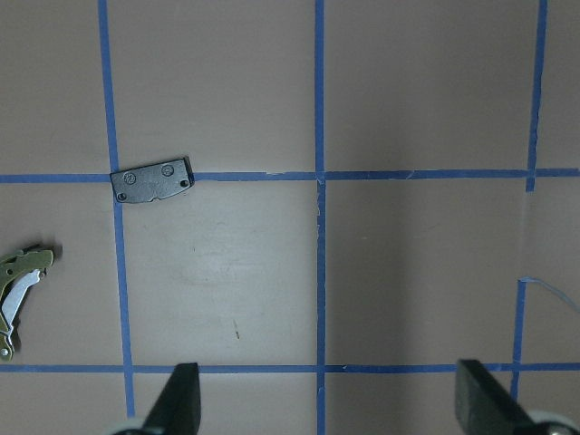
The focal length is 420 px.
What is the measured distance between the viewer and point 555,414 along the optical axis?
527mm

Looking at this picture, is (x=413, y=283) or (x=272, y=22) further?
(x=413, y=283)

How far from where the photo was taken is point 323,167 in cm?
48.5

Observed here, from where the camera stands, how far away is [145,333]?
518 millimetres

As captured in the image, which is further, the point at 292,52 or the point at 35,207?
the point at 35,207

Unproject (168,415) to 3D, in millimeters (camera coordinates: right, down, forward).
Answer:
(-33, 53, 113)

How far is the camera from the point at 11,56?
18.52 inches

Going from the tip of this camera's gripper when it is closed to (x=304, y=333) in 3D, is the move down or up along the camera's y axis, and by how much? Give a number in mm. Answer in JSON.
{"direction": "down", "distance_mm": 83}

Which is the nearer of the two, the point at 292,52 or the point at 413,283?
the point at 292,52

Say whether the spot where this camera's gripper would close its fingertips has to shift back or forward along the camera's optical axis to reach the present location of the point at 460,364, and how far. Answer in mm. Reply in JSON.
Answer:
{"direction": "back", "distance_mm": 19}

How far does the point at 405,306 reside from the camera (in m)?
0.508

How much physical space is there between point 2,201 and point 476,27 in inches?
22.77

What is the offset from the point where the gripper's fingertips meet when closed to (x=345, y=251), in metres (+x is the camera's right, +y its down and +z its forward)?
(0.051, -0.019, 0.339)

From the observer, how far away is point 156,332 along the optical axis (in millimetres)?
517

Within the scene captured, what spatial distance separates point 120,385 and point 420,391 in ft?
1.234

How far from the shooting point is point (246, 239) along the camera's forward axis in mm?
499

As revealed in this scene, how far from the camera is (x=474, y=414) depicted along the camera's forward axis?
13.0cm

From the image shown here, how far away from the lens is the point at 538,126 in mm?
475

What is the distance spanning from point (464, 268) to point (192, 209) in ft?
1.082

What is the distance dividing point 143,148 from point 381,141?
273 mm

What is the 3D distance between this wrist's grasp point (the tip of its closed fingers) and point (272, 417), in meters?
0.420

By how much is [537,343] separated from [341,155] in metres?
0.334

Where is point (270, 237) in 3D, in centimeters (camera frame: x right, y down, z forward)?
(-2.6, 2.2, 49.8)

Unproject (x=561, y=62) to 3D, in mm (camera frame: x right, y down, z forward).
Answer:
(299, -174, 464)

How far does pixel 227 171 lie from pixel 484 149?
29.6cm
